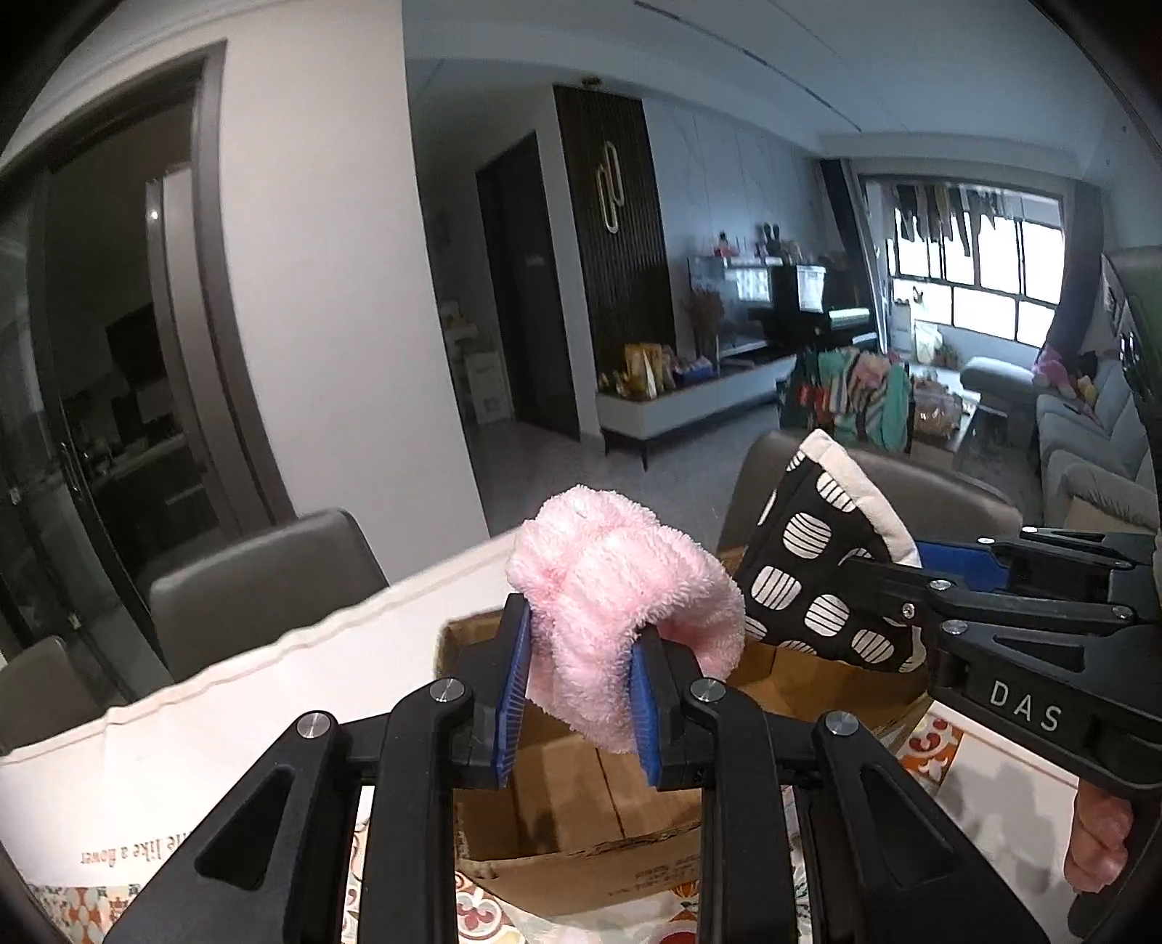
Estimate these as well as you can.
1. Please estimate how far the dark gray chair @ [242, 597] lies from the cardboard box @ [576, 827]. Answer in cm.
49.7
